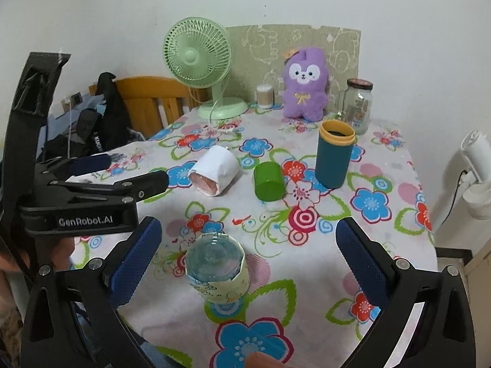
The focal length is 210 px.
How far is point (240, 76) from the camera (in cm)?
71.4
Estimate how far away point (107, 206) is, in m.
0.093
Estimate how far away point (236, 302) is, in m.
0.206
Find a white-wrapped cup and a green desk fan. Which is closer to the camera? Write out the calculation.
White-wrapped cup: pixel (216, 168), depth ≈ 33.8 cm
Green desk fan: pixel (198, 53), depth ≈ 49.6 cm
Compare the depths: 33.8 < 49.6
Closer: white-wrapped cup
